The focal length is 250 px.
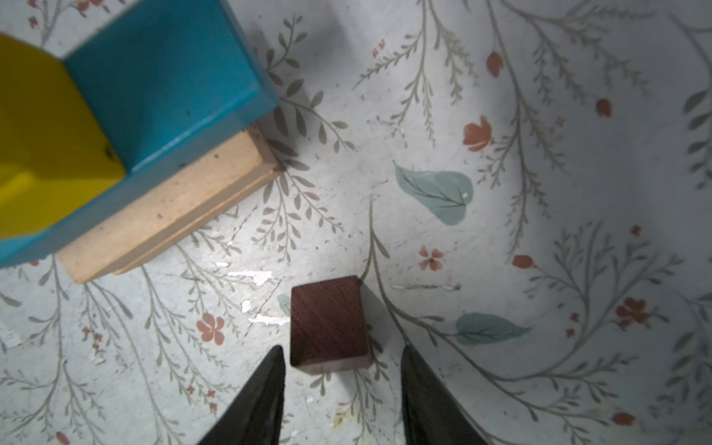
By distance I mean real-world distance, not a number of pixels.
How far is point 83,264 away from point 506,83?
0.159m

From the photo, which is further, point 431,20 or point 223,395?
point 223,395

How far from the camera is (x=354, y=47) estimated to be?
0.095 m

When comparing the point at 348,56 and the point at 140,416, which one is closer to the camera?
the point at 348,56

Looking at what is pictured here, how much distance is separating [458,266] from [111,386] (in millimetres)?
172

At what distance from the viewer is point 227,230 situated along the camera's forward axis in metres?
0.108

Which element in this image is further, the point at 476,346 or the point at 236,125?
the point at 476,346

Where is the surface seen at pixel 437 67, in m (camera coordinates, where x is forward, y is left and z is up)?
(0.095, -0.036, 0.054)

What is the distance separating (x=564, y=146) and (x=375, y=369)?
0.117 meters

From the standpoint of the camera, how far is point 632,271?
0.102 metres

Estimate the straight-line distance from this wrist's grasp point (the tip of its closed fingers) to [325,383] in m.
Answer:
0.031

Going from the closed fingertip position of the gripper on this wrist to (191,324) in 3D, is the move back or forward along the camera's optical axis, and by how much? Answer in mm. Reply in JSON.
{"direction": "forward", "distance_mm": 20}

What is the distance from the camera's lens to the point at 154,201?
0.076 metres

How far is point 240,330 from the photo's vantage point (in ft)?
0.373

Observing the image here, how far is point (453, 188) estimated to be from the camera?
3.97 inches

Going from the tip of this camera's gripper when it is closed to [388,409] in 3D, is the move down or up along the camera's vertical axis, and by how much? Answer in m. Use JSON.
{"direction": "down", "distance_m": 0.033}

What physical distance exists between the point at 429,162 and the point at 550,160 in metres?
0.047

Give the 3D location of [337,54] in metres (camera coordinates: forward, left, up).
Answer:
(0.096, 0.002, 0.059)

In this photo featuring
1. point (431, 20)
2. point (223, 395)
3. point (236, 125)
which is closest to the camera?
point (236, 125)

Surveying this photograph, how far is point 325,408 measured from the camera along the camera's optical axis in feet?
0.385

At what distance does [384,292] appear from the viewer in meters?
0.108

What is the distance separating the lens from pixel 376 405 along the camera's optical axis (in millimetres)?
116

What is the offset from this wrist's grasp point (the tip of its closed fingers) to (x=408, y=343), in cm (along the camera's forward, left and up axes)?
(1.7, -3.0, -0.2)

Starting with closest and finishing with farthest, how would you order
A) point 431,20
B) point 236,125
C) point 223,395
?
point 236,125 < point 431,20 < point 223,395

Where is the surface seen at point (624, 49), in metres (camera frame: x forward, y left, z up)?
(0.091, -0.103, 0.058)

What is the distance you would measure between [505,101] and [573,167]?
3.7cm

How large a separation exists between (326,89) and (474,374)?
13.1 cm
